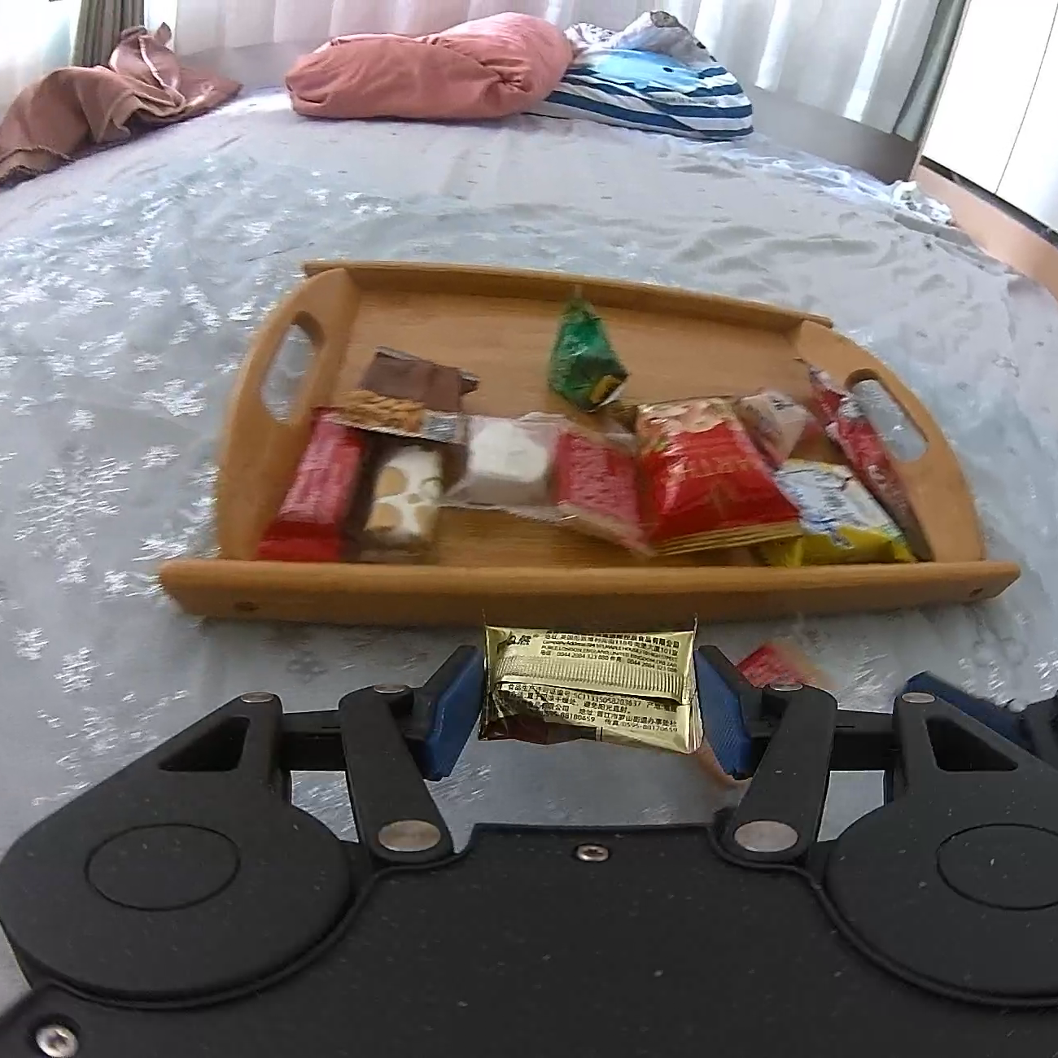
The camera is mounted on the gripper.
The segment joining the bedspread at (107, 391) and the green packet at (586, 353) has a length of 254 millimeters.
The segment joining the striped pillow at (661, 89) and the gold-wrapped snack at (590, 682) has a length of 1276 millimeters.
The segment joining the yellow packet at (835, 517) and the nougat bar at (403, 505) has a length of 177 millimeters.
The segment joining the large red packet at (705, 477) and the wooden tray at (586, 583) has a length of 66 millimeters.
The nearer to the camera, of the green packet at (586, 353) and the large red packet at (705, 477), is the large red packet.
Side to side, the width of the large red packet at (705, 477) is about 53 millimeters.
